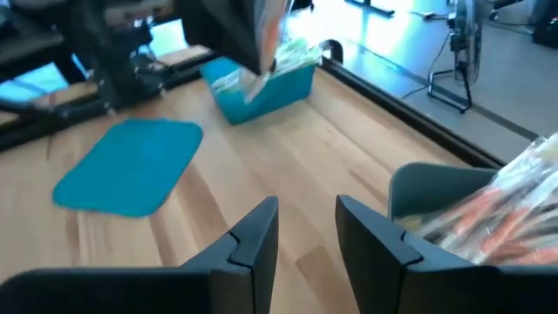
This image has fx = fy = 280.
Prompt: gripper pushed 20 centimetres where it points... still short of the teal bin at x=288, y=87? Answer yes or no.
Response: Yes

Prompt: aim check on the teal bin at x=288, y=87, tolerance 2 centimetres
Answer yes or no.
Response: Yes

